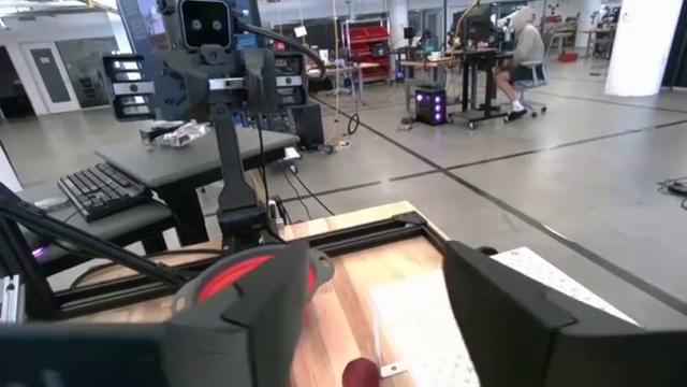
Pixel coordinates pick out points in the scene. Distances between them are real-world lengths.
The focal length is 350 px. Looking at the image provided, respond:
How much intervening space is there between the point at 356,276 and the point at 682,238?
243.7 cm

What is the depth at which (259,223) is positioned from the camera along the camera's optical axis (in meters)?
0.647

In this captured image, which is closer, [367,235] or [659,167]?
[367,235]

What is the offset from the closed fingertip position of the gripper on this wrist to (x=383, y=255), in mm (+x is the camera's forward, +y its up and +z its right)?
(608, -108, 73)

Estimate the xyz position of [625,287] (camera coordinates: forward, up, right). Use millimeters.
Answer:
(1738, -474, 1425)

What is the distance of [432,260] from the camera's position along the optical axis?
2.238 ft

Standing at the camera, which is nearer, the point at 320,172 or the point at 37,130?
the point at 320,172

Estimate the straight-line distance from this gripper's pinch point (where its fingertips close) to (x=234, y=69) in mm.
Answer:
324

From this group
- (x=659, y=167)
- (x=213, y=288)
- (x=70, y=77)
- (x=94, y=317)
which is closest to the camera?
(x=213, y=288)

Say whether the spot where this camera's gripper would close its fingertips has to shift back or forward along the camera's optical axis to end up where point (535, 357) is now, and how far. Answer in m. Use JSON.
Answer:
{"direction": "back", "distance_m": 0.047}

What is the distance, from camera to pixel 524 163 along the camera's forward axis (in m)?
3.362

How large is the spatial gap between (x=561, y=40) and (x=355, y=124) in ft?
12.661

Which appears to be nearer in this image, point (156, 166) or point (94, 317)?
point (94, 317)

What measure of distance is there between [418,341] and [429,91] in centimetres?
477.1

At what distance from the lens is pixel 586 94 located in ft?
18.077

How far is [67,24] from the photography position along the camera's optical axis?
190.07 inches

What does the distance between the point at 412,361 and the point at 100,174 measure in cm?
111.0

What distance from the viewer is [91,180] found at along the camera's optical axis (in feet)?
3.353

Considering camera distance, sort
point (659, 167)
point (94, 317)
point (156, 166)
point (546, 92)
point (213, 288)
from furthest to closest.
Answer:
point (546, 92) > point (659, 167) > point (156, 166) > point (94, 317) > point (213, 288)

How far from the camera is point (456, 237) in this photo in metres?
2.312

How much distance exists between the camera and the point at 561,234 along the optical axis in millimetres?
2210

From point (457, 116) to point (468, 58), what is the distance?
794 mm

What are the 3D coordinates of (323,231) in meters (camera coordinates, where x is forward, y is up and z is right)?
(0.805, -0.088, -0.046)

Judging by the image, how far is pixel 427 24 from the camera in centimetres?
531.3

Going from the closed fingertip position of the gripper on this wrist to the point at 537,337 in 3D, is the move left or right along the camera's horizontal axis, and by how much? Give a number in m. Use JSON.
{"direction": "right", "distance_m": 0.024}

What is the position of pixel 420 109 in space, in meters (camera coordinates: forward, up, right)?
(4.918, 1.198, 1.089)

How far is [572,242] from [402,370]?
213.5cm
